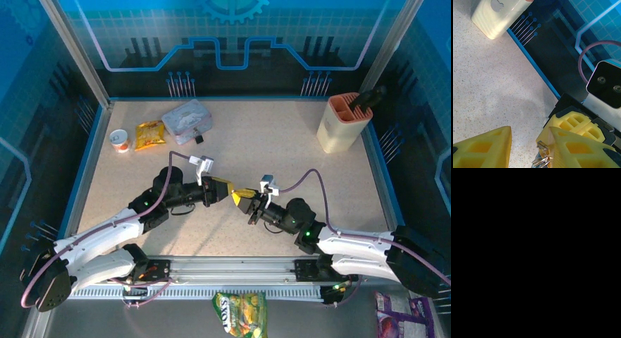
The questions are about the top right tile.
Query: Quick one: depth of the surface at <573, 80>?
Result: I'd say 70.4 cm.
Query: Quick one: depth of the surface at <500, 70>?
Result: I'd say 47.6 cm.
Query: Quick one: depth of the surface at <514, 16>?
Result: I'd say 48.5 cm.
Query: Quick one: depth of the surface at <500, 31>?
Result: I'd say 51.9 cm.
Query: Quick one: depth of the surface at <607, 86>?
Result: I'd say 15.4 cm.
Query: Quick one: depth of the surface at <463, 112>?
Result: I'd say 29.6 cm.
